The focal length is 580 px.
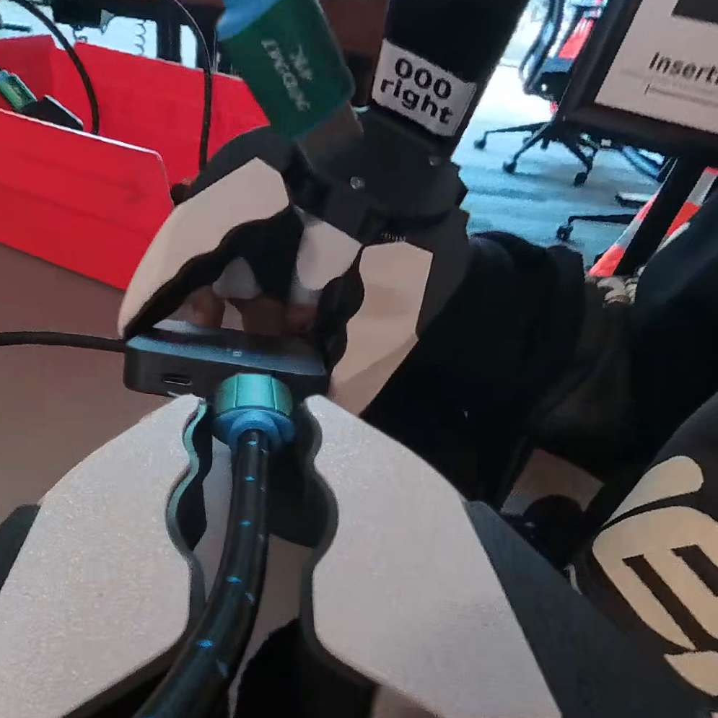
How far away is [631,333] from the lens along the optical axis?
1.216 ft

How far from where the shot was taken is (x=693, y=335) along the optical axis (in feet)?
1.126

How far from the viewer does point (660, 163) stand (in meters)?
3.894

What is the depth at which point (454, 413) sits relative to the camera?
34.2cm

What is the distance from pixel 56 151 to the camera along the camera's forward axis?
351 millimetres

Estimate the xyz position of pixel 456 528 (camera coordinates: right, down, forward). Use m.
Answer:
(0.014, 0.027, 0.089)

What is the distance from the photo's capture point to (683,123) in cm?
56.4

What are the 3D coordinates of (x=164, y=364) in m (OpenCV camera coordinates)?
(-0.059, 0.003, 0.166)

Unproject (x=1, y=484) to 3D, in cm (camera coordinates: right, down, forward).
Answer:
(-16.7, 5.9, 23.9)

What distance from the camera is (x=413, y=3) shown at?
22.4cm

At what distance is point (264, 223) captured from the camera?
0.221m

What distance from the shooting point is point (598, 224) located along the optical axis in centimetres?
322.1
